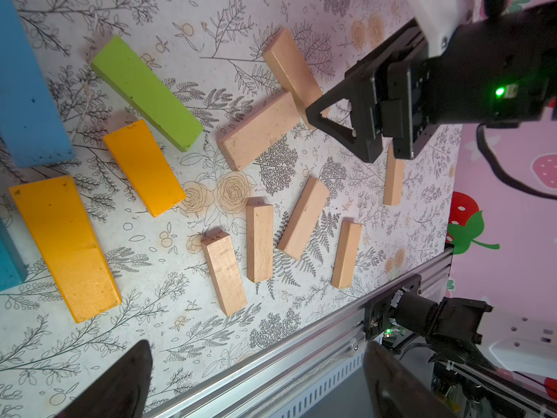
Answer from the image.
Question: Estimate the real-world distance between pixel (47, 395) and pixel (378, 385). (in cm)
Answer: Roughly 22.2 cm in a straight line.

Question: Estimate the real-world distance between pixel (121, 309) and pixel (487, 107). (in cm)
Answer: Roughly 27.6 cm in a straight line.

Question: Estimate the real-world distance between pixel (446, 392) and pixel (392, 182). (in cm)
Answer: Roughly 75.1 cm in a straight line.

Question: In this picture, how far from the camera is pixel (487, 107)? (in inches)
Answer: I'd say 5.7 in.

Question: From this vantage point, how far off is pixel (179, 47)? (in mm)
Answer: It's about 178 mm away.

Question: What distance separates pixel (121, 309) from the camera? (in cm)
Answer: About 17.3 cm.

